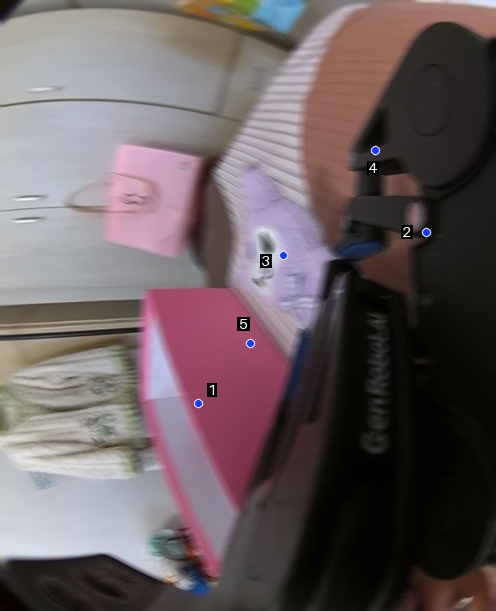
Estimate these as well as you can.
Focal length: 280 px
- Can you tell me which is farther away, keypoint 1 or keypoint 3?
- Keypoint 1.
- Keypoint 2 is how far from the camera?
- Around 0.055 metres.
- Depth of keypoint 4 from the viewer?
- Around 0.073 metres.
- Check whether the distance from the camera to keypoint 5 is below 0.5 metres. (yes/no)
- Yes.
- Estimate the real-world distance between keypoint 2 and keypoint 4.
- Around 0.035 metres.
